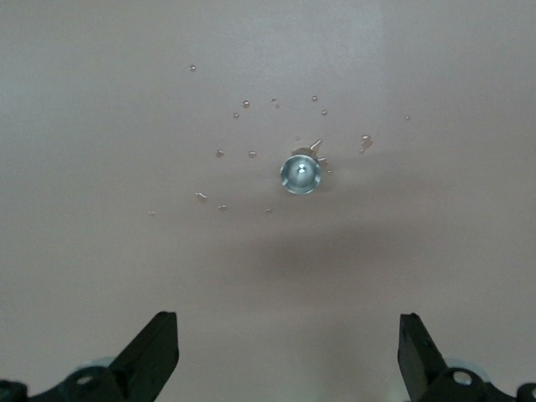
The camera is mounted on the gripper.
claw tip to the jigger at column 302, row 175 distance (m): 0.30
